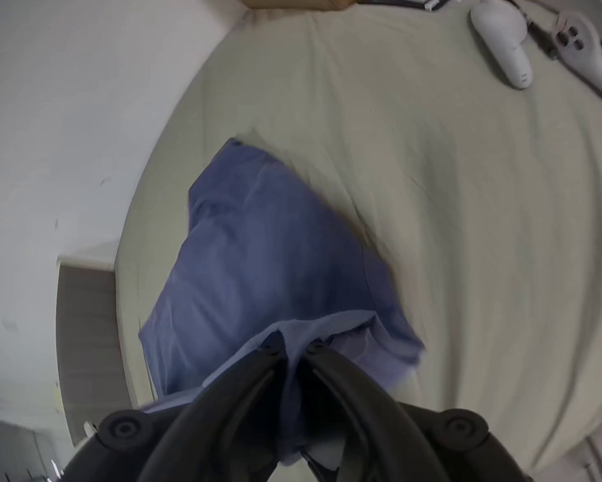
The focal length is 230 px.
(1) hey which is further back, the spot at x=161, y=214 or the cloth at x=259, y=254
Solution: It's the spot at x=161, y=214.
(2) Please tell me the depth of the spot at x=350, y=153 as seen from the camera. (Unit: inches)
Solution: The camera is 8.8in from the spot at x=350, y=153.
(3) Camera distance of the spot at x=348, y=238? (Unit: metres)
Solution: Somewhere near 0.197m.
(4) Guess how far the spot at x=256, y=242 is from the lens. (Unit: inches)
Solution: Around 9.5in.
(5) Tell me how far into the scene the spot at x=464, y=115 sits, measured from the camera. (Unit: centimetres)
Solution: About 15.5cm.
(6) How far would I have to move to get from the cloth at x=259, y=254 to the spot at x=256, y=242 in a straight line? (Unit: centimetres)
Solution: Estimated: 1.4cm.
